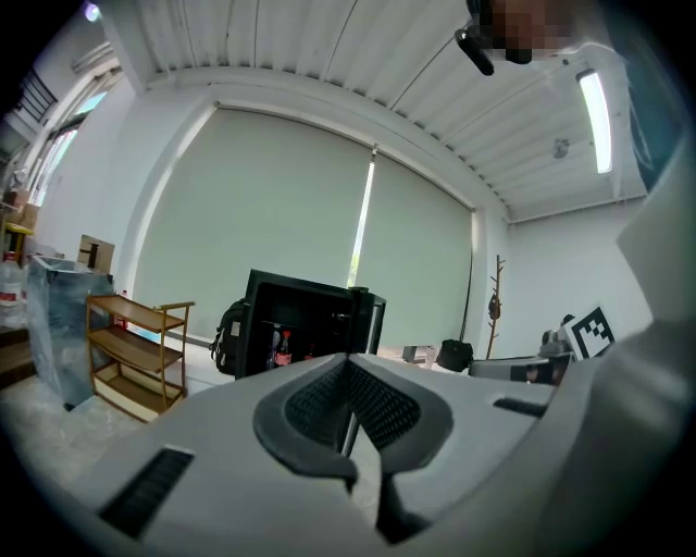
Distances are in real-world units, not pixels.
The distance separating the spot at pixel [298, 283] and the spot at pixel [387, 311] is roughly 1.2 metres.
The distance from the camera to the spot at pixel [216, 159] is 1.0 metres.
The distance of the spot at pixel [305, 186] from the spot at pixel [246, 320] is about 1.2 metres.
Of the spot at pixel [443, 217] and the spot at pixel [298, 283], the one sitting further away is the spot at pixel [443, 217].
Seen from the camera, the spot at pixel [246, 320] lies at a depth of 0.5 metres.
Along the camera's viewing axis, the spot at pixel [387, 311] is 1.6 metres out.
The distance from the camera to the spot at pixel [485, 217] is 2.0 metres.
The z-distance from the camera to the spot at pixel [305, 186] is 1.3 metres.
